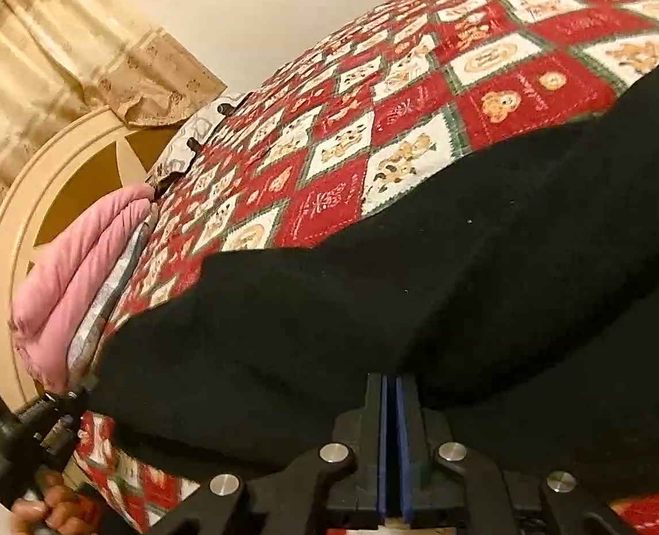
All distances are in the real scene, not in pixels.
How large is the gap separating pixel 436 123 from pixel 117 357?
0.338 meters

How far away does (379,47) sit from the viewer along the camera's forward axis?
55.1 cm

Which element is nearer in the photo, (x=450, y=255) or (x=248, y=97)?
(x=450, y=255)

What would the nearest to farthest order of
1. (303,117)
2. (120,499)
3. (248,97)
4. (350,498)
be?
1. (350,498)
2. (120,499)
3. (303,117)
4. (248,97)

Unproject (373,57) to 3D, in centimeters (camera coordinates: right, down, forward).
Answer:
(6.1, -36.6, 53.1)

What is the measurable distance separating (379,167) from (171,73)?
1808 millimetres

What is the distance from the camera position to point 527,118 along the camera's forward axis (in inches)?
6.78

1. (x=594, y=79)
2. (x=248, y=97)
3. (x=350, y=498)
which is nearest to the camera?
(x=350, y=498)

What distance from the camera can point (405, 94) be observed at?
1.079 ft

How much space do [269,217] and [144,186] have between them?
799 mm

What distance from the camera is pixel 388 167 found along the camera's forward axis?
0.253 metres

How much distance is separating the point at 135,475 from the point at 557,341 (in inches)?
16.25

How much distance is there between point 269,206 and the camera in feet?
1.168

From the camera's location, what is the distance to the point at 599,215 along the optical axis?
0.304 feet

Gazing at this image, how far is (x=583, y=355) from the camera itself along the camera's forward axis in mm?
95

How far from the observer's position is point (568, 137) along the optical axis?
0.439ft

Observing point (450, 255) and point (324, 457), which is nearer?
point (324, 457)

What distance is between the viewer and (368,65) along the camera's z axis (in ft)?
1.682

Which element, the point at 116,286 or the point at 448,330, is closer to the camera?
the point at 448,330

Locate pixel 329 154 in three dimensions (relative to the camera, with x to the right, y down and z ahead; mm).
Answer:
(-2, -115, 349)

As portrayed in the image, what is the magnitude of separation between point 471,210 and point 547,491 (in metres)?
0.129

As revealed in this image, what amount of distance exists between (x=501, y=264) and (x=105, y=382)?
1.074 feet

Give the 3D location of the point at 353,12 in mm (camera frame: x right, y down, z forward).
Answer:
(77, -1595, 1781)
